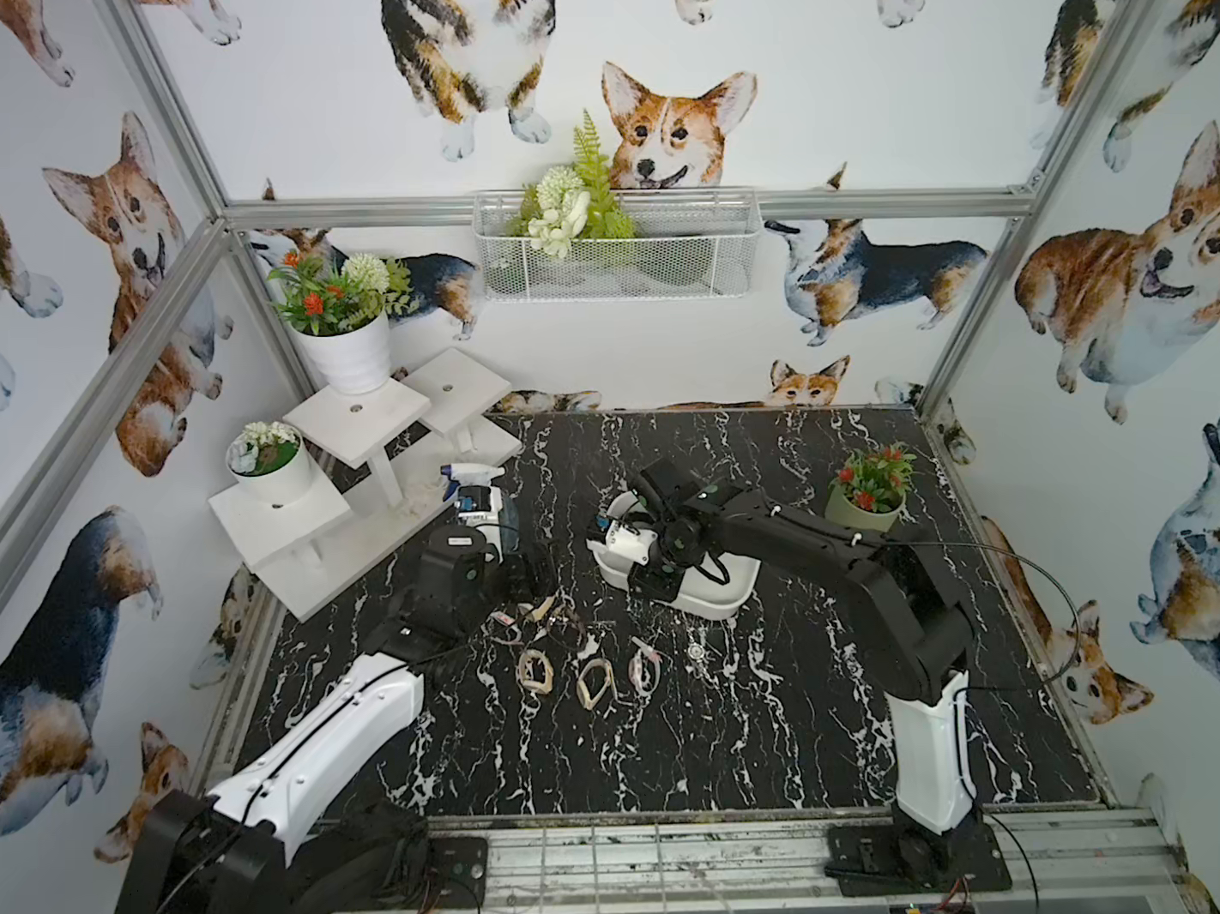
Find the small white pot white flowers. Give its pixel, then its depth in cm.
(269, 460), 85.9 cm
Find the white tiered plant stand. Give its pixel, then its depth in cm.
(386, 453), 101.3 cm
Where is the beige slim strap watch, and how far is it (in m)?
(590, 700), 0.857 m
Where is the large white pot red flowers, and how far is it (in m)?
(339, 315), 0.861 m
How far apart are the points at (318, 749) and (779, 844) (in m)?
0.58
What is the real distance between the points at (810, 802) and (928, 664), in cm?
37.2
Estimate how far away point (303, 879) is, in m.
0.51
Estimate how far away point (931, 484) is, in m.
1.14
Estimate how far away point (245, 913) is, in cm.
39.2
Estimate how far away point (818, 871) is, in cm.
76.2
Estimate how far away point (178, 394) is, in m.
0.85
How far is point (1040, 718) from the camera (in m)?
0.87
